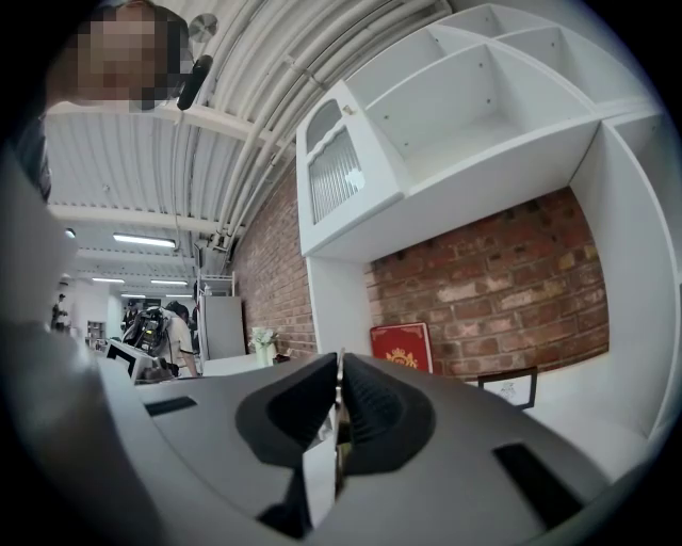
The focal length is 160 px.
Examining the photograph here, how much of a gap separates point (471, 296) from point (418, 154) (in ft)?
1.651

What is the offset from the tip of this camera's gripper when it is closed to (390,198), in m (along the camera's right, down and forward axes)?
(0.087, -0.182, 0.147)

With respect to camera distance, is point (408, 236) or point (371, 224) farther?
point (408, 236)

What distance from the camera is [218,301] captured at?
70.76 inches

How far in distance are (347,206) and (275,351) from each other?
1.101 m

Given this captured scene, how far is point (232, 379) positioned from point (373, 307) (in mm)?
618

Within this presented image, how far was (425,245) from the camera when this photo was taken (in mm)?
514

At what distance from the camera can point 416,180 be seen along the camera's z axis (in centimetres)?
45.7

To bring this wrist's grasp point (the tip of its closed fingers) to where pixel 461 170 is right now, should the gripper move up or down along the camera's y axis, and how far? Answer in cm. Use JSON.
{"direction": "up", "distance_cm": 21.0}

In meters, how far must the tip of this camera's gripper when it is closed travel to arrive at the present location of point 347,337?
0.375

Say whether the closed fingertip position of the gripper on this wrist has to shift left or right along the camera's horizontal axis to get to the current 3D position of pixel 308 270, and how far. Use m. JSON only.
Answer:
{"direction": "left", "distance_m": 0.089}

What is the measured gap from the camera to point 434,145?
0.412m

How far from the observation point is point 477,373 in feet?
1.177

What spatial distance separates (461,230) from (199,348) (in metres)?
2.834

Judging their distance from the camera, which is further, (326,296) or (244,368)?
(244,368)

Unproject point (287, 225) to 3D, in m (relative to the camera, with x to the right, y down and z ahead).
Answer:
(-0.466, -0.406, 1.259)

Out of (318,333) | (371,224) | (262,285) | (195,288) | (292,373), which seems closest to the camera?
(292,373)

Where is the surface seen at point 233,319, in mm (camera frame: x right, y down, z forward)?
(-1464, 599, 1868)

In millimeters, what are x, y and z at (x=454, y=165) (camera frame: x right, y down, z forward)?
(171, -167, 190)

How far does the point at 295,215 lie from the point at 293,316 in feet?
2.462

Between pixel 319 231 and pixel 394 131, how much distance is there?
405 millimetres

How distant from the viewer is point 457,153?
364 millimetres

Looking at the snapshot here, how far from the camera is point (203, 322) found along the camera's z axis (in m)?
1.564

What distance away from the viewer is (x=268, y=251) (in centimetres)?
152.7

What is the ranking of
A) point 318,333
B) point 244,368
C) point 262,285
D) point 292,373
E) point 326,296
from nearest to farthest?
point 292,373 < point 318,333 < point 326,296 < point 244,368 < point 262,285

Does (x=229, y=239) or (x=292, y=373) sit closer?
(x=292, y=373)

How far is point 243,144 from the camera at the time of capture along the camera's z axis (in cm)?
132.9
